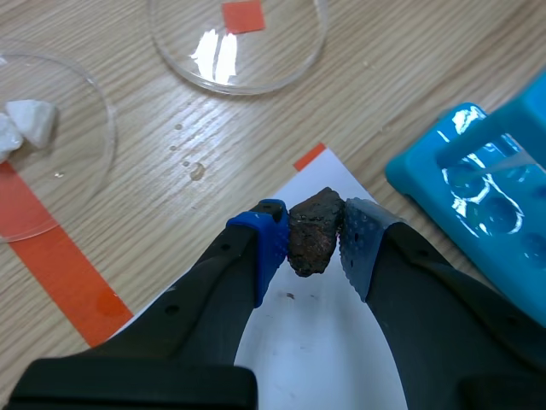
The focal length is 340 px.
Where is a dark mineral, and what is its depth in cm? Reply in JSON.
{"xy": [316, 221], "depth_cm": 12.7}
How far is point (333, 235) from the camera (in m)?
0.130
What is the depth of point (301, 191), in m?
0.158
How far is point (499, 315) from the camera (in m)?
0.072
